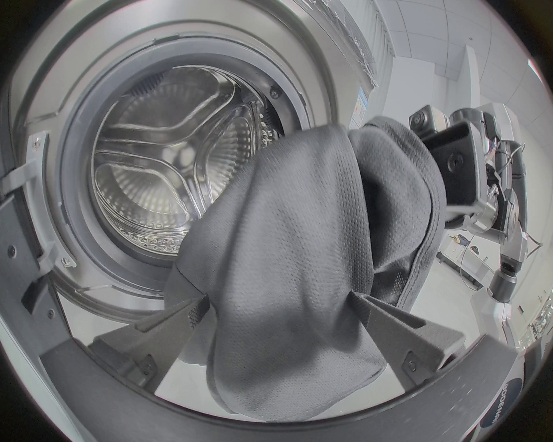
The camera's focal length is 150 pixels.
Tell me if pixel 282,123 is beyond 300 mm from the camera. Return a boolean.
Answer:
False
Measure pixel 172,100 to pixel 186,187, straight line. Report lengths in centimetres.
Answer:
24.1
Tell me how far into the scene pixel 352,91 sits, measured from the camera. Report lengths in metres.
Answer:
0.211
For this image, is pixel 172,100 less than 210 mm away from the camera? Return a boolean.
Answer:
False
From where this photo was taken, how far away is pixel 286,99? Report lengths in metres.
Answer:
0.156
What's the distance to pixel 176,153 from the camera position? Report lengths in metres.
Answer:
0.326
